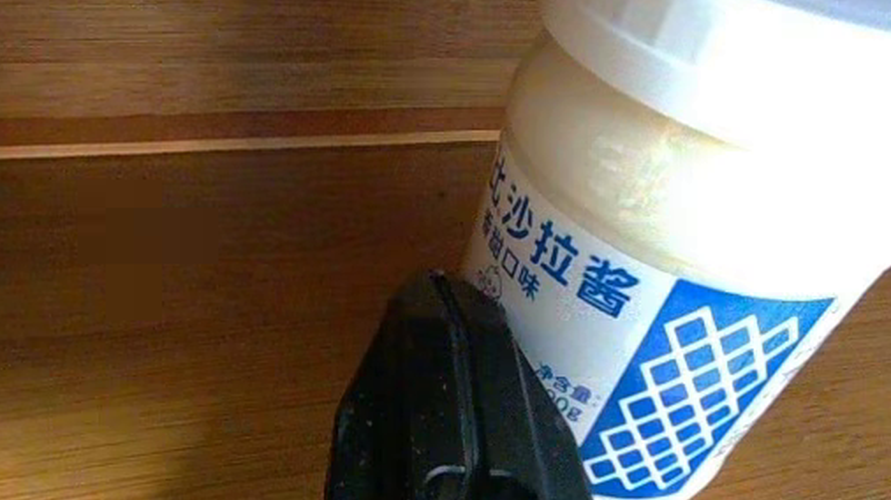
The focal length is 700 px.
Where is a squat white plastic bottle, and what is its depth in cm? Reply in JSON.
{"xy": [726, 139], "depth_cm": 7.4}
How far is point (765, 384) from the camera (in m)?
0.102
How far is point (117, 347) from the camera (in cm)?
15.7
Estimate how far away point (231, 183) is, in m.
0.208
